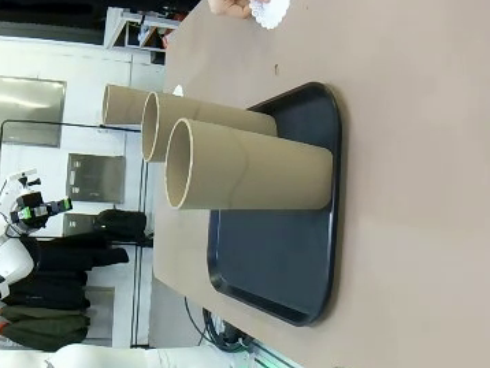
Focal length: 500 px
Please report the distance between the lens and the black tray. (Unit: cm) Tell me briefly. Roughly 61.5 centimeters.
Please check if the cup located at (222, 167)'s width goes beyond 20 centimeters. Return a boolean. False
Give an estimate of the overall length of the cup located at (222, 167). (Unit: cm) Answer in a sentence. I'd say 16.8 centimeters.
